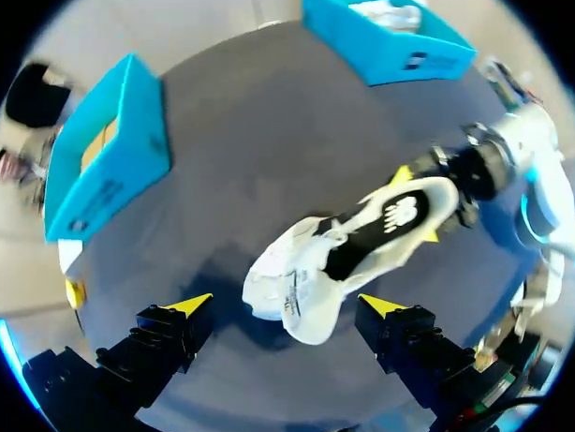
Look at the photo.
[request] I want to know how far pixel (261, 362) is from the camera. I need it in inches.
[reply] Roughly 10.3 inches from the viewpoint.
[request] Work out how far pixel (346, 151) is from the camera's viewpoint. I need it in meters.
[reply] I'd say 0.293 meters.
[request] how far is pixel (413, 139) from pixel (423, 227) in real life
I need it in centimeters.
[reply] approx 18.5 centimeters
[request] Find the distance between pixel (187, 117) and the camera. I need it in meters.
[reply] It's roughly 0.321 meters from the lens.
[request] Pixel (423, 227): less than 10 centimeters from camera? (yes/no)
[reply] no
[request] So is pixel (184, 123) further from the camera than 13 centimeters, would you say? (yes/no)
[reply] yes
